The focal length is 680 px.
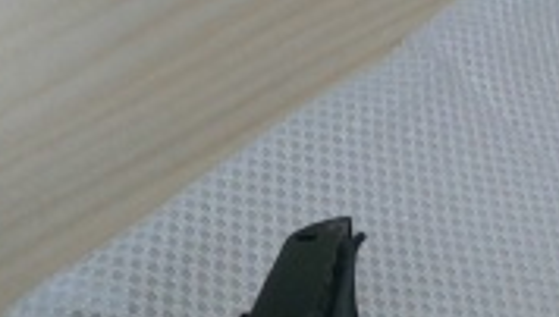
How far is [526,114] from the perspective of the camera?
214mm

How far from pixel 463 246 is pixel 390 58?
0.072 m

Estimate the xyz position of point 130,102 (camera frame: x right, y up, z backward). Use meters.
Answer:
(-0.042, 0.016, -0.217)

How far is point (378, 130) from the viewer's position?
0.212m

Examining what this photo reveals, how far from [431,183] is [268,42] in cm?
7.2

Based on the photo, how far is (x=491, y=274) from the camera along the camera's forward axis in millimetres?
182

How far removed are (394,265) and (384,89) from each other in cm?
6.2

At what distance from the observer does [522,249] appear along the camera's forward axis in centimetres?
18.7

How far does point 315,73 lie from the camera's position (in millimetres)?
224

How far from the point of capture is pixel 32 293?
0.604 ft

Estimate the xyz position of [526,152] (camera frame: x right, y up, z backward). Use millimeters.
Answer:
(78, 2, -206)

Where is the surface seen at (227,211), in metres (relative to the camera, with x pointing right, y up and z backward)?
(-0.014, -0.015, -0.198)

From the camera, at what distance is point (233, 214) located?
198 mm

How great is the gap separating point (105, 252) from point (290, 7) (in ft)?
0.339

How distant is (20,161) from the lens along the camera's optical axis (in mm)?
206

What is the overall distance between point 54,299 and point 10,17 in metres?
0.099

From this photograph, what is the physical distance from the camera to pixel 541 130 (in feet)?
0.688
